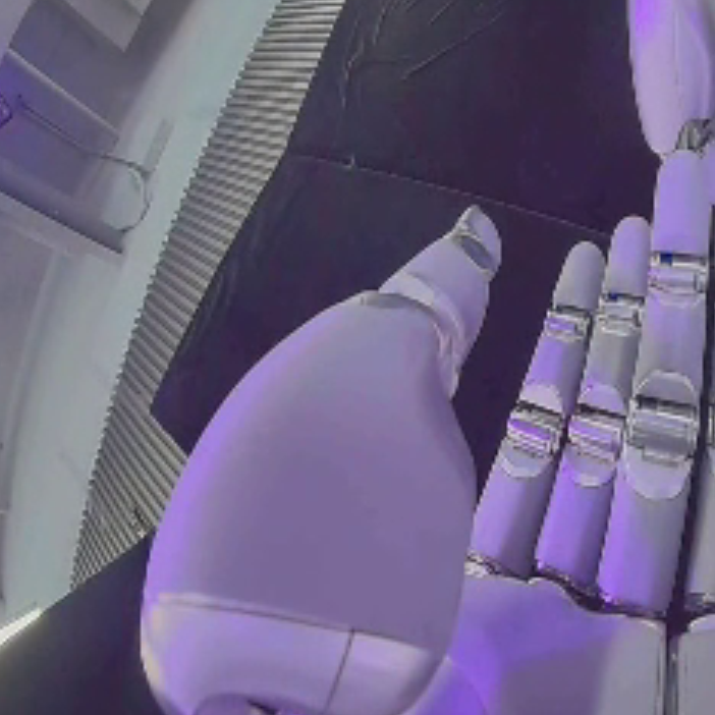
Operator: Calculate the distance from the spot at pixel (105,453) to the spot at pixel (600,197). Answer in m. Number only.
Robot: 1.744
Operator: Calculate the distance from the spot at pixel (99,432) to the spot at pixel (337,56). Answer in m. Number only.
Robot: 1.499
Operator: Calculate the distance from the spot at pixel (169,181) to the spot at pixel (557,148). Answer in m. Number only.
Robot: 1.720
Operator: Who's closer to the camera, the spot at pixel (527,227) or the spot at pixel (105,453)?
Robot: spot at pixel (527,227)
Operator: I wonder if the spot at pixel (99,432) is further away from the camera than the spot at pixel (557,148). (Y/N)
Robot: Y
